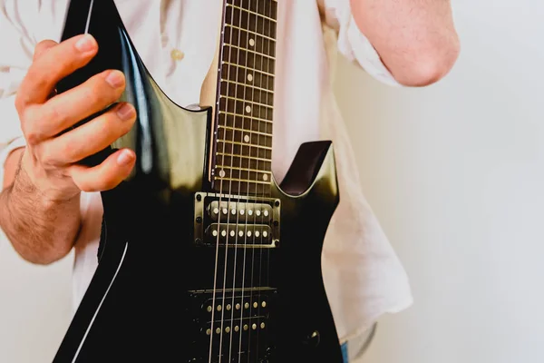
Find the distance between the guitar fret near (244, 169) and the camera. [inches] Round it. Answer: Roughly 34 in.
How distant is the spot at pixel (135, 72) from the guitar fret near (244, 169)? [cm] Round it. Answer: That's roughly 17 cm.
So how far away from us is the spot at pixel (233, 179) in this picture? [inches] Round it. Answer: Close to 34 in.
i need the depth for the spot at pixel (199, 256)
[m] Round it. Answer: It's about 0.81 m away.
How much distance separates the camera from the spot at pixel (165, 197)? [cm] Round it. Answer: Depth: 79 cm.
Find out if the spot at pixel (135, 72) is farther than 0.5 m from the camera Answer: Yes.
